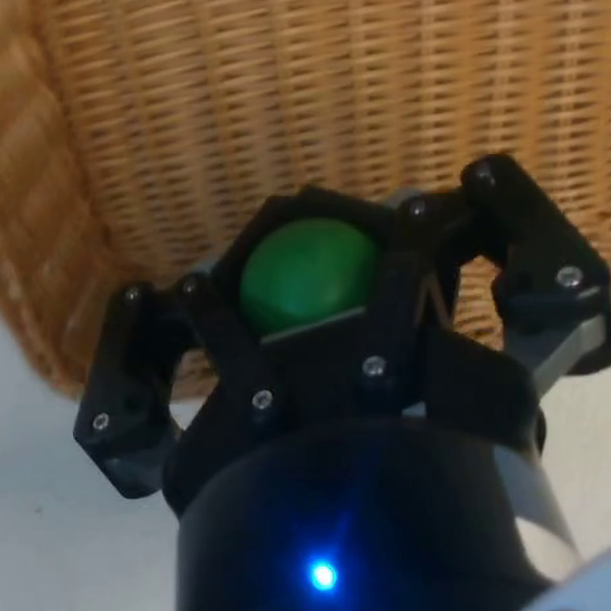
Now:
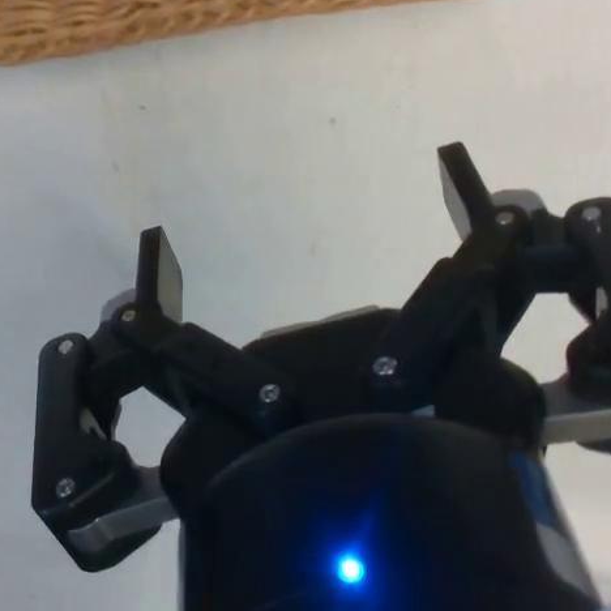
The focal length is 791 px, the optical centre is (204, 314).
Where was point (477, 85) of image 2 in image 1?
out of view
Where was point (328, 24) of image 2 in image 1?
hidden
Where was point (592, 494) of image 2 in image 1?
out of view
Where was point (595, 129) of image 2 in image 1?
out of view
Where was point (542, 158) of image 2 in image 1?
out of view
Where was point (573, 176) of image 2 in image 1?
out of view
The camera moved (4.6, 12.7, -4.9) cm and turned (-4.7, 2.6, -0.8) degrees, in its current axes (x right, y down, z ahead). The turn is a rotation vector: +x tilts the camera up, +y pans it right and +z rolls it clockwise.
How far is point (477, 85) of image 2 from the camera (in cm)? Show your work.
Same point in image 1: out of view, so can't triangulate
Estimated depth ≈ 42.7 cm
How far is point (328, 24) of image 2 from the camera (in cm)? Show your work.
Same point in image 1: hidden, so can't triangulate
Estimated depth ≈ 41.0 cm
